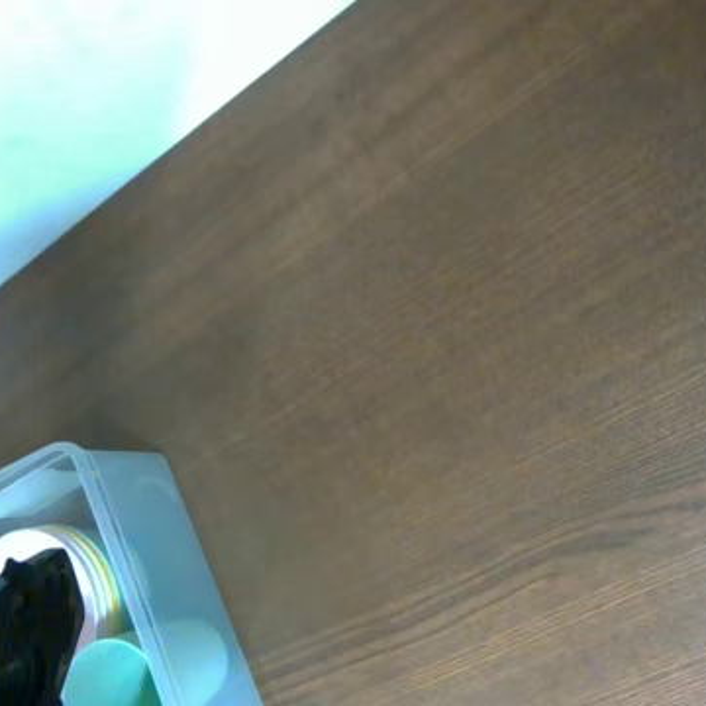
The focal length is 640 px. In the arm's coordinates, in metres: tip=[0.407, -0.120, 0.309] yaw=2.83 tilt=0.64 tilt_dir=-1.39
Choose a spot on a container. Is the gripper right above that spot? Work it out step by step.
Container: at (97, 491)
Spot straight below the gripper: (557, 470)
Gap right in the image ≈ -0.271 m
Gap up in the image ≈ -0.016 m
Image right, in the arm's axes = (cos(yaw), sin(yaw)) = (cos(2.83), sin(2.83)) = (-0.952, 0.307)
Image up, in the arm's axes = (-sin(yaw), cos(yaw)) = (-0.307, -0.952)
Move = gap right × image right + gap up × image up = -0.271 × (-0.952, 0.307) + (-0.016) × (-0.307, -0.952) = (0.263, -0.068) m
Goal = tip + move = (0.407, -0.120) + (0.263, -0.068) = (0.670, -0.188) m
Length of the move = √(0.263² + (-0.068)²) = 0.272 m
Lined up (within 0.02 m)? 0.272 ≥ 0.02, so no
